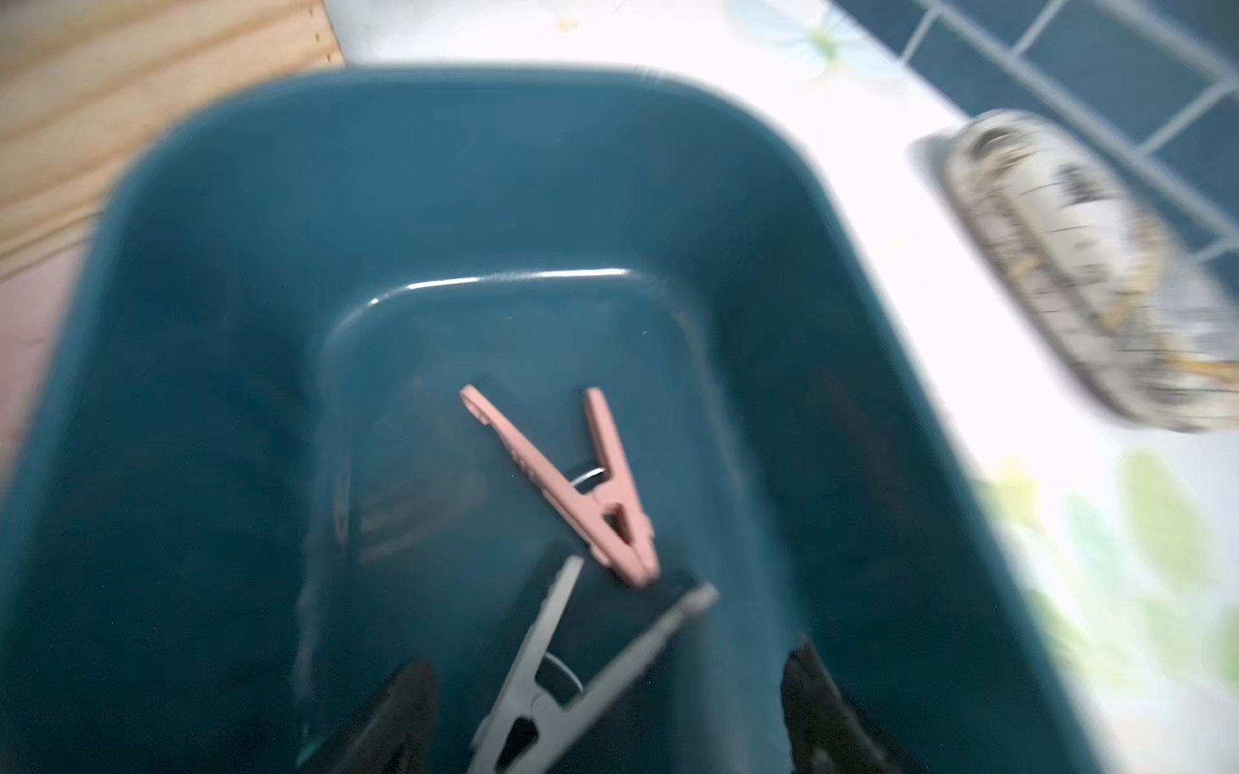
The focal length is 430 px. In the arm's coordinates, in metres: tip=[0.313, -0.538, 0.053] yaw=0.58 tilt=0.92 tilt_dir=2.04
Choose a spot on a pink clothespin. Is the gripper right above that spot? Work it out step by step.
Pink clothespin: pixel (621, 546)
Where the gripper would land: (590, 656)
Offset right in the image ≈ 0.008 m
Offset up in the image ≈ 0.027 m
Image right, in the arm's axes = (cos(yaw), sin(yaw)) = (cos(0.58), sin(0.58)) = (0.836, 0.548)
Image up, in the arm's axes = (-sin(yaw), cos(yaw)) = (-0.548, 0.836)
Move = offset right × image right + offset up × image up = 0.008 × (0.836, 0.548) + 0.027 × (-0.548, 0.836) = (-0.008, 0.027) m
Goal = tip + move = (0.313, -0.538) + (-0.008, 0.027) = (0.305, -0.511) m
Distance to move = √((-0.008)² + 0.027²) = 0.028 m
Lined up (within 0.02 m)? 0.028 ≥ 0.02, so no
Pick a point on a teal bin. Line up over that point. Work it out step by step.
Teal bin: pixel (273, 525)
Where the gripper would land: (590, 656)
Offset right in the image ≈ -0.083 m
Offset up in the image ≈ 0.030 m
Image right, in the arm's axes = (cos(yaw), sin(yaw)) = (cos(0.58), sin(0.58)) = (0.836, 0.548)
Image up, in the arm's axes = (-sin(yaw), cos(yaw)) = (-0.548, 0.836)
Move = offset right × image right + offset up × image up = -0.083 × (0.836, 0.548) + 0.030 × (-0.548, 0.836) = (-0.086, -0.020) m
Goal = tip + move = (0.313, -0.538) + (-0.086, -0.020) = (0.227, -0.558) m
Distance to move = √((-0.086)² + (-0.020)²) = 0.088 m
Lined up already (within 0.02 m)? 0.088 ≥ 0.02, so no
